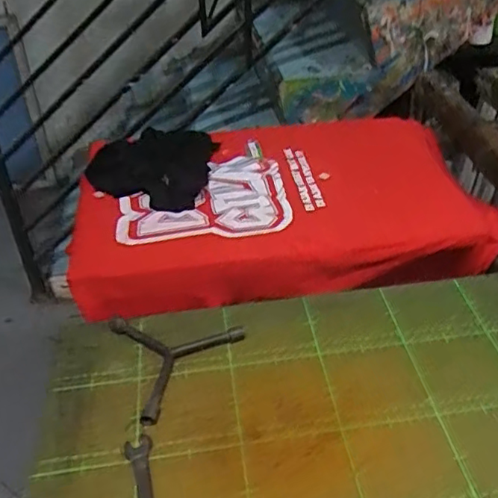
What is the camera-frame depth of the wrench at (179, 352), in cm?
68.1
